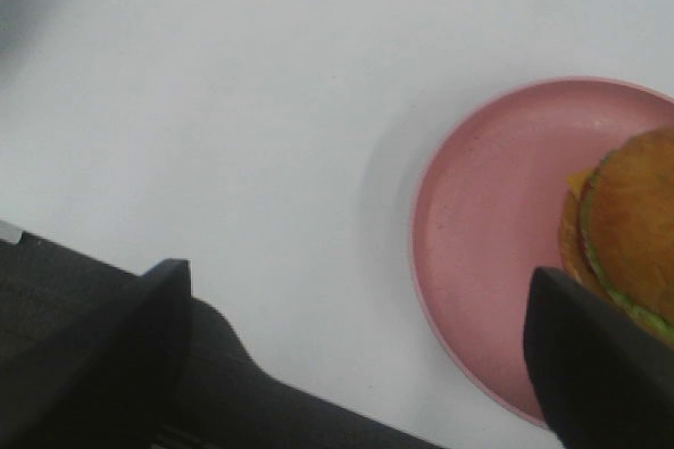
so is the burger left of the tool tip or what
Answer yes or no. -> no
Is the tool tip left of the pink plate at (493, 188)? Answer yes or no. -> yes
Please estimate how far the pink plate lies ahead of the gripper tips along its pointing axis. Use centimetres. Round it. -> roughly 22cm
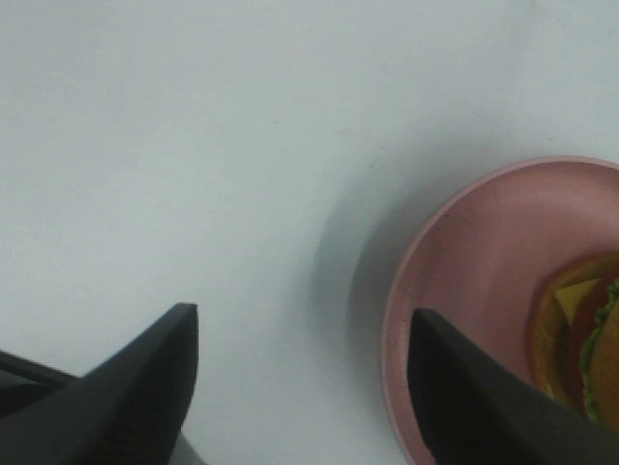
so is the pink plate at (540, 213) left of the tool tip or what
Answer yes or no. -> no
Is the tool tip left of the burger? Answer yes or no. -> yes
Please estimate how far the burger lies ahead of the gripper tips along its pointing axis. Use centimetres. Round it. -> roughly 9cm
